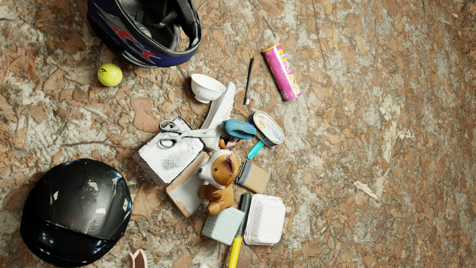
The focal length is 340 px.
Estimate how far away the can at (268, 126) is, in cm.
122.0
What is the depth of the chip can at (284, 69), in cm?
128.7
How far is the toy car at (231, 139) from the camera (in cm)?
115.8
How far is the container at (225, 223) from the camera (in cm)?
108.0
